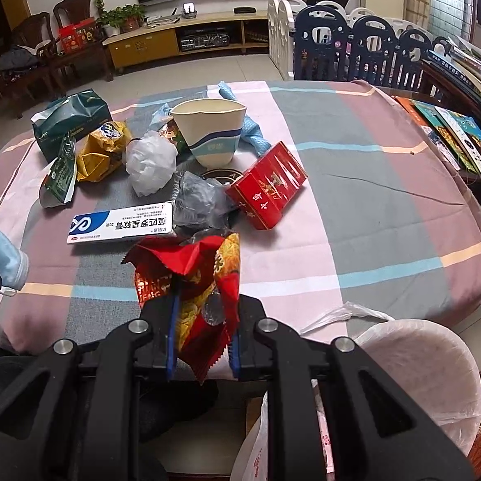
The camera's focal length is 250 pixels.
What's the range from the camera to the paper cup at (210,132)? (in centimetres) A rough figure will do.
Estimated at 31 cm.

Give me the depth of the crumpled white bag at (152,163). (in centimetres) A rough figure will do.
Close to 29 cm.

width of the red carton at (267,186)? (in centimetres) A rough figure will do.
Close to 6 cm.

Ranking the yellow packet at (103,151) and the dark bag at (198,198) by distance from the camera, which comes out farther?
Looks like the yellow packet.

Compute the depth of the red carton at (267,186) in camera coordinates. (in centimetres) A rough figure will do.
Close to 27 cm.

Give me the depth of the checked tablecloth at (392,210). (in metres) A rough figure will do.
The camera is 0.26 m from the checked tablecloth at (392,210).

